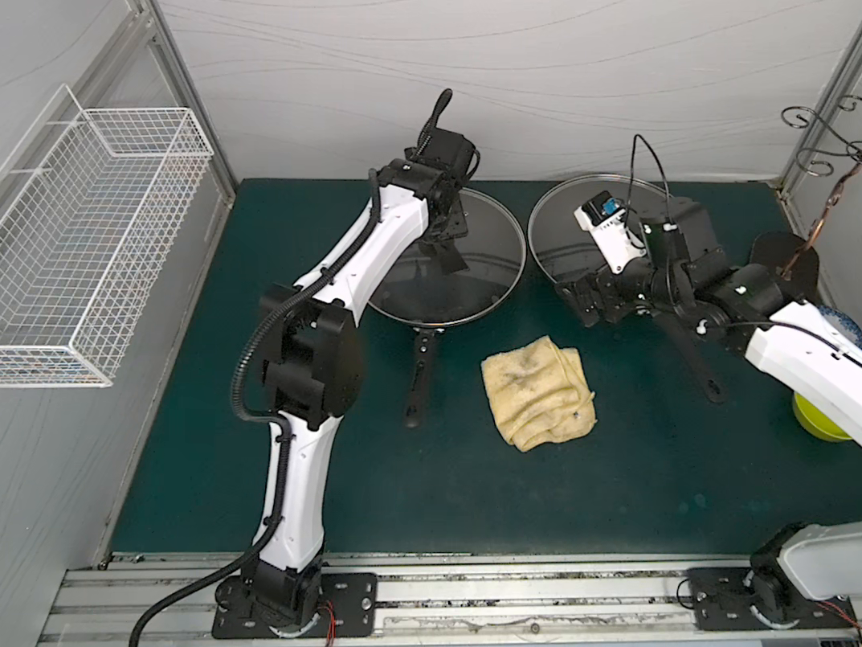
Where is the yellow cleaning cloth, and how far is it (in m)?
(539, 393), 0.924 m
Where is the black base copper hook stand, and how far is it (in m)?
(859, 149), 0.844 m
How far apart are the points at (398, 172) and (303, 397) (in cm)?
27.6
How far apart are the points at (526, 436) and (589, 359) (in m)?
0.17
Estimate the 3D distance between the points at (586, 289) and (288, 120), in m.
0.72
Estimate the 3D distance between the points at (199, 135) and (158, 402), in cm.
43.2
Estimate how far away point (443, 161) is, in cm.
76.2
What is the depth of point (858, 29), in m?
1.00
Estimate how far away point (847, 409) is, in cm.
47.7
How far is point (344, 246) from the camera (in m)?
0.61
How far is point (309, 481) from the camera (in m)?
0.61
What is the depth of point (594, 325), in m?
0.72
